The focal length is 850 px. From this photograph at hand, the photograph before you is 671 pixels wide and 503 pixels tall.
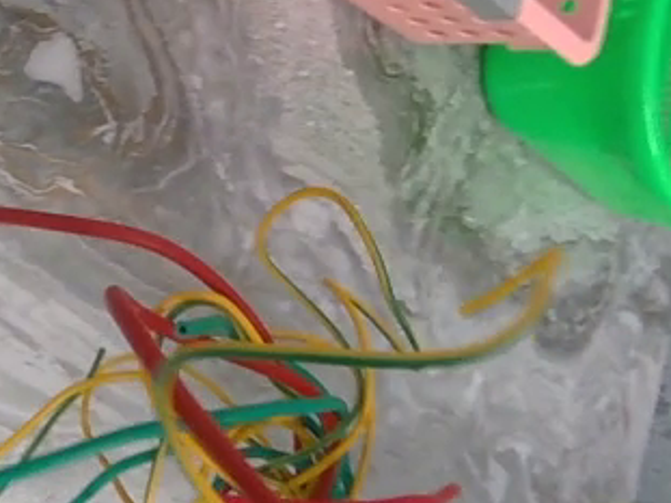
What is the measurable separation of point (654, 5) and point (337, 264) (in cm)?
16.2

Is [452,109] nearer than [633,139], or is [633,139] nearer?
[633,139]

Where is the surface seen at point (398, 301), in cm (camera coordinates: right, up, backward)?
(2.8, -2.3, -40.7)

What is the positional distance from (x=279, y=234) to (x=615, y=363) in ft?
1.201

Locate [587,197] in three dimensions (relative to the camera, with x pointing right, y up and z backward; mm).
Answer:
(156, 34, -557)

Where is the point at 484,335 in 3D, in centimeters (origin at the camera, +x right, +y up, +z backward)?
(7.9, -4.5, -47.5)

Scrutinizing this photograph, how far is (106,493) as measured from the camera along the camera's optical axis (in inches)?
11.16

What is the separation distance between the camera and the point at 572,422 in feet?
1.892

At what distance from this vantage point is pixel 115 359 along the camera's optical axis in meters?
0.278

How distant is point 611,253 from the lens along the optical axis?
59.7 centimetres

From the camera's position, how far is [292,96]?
0.335 m

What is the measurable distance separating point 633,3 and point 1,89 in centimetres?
25.3

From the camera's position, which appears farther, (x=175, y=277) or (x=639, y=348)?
(x=639, y=348)

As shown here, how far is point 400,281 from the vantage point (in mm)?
407

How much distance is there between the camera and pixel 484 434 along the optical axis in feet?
1.599

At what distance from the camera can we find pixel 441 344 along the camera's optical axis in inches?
17.42

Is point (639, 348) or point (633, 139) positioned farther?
point (639, 348)

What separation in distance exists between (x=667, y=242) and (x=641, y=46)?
0.356m

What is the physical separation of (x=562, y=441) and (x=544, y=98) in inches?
10.01

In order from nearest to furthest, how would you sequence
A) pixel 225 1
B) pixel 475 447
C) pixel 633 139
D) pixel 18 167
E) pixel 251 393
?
1. pixel 18 167
2. pixel 225 1
3. pixel 251 393
4. pixel 633 139
5. pixel 475 447

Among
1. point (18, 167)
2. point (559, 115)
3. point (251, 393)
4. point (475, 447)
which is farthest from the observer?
point (475, 447)

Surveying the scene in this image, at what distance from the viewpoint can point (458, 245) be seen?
0.443m

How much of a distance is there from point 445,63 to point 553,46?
9.9cm
